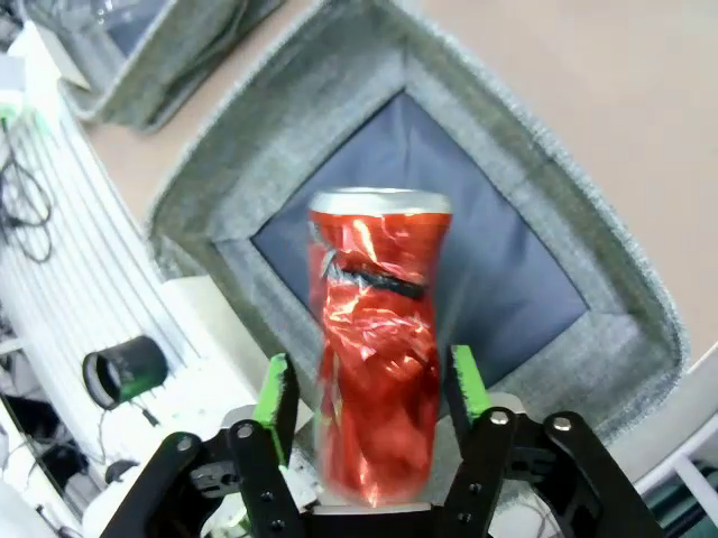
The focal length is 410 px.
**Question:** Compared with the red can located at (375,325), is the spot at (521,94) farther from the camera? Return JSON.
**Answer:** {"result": true}

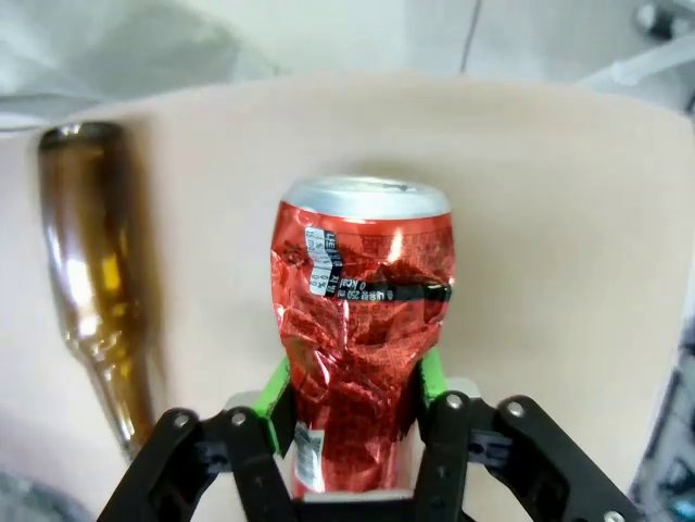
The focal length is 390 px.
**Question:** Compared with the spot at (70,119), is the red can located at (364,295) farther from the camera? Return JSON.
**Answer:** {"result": false}

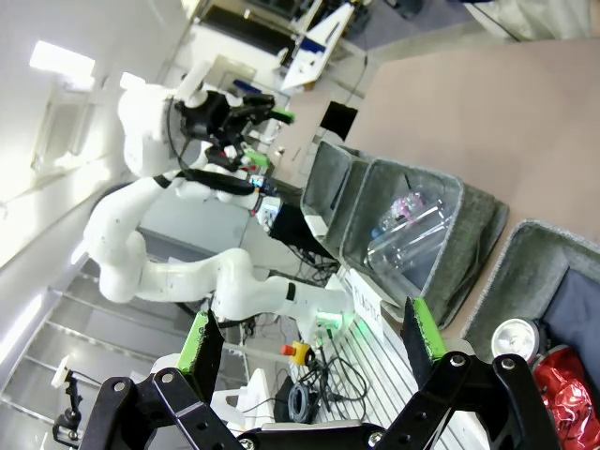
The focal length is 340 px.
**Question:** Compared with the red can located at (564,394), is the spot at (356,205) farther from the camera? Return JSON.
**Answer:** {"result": true}

